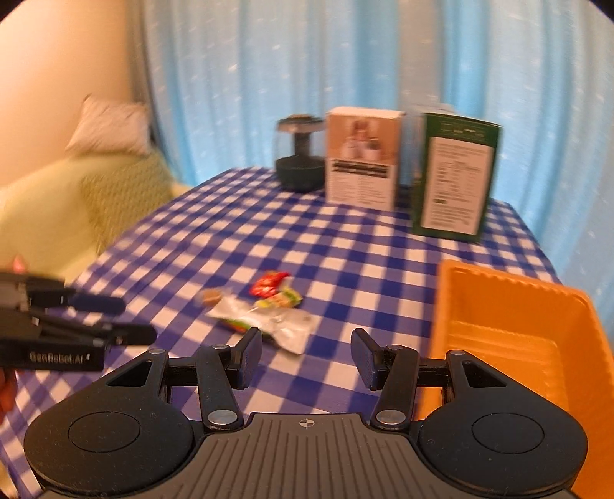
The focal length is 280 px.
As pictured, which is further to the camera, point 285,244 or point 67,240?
point 67,240

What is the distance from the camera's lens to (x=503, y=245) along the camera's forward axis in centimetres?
42.2

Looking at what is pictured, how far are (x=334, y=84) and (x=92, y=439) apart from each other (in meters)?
0.881

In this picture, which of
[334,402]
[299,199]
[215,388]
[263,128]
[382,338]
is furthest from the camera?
[263,128]

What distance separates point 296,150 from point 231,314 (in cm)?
42.8

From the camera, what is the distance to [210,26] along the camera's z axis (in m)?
0.774

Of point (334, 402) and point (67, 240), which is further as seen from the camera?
point (67, 240)

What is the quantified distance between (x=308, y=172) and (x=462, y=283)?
15.94 inches

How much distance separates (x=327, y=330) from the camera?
1.002ft

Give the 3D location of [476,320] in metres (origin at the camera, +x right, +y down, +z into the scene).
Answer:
(0.199, 0.063, 0.288)

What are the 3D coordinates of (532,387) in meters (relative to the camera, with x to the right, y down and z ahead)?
(0.240, 0.128, 0.211)

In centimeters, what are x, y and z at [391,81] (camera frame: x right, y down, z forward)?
(24.4, -51.6, 66.2)

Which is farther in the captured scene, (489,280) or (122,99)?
(122,99)

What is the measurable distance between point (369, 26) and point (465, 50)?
10.80 inches

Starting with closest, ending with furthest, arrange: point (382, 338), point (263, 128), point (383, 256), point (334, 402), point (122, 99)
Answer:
1. point (334, 402)
2. point (382, 338)
3. point (383, 256)
4. point (263, 128)
5. point (122, 99)

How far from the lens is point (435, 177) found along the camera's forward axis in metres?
0.392

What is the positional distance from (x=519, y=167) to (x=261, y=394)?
729mm

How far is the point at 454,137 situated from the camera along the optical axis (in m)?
0.348

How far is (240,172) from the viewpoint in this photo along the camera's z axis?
2.547ft

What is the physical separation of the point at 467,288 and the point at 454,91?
0.587 metres

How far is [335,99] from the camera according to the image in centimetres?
73.7

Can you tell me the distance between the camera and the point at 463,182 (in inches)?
14.99

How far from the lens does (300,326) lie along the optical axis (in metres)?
0.297
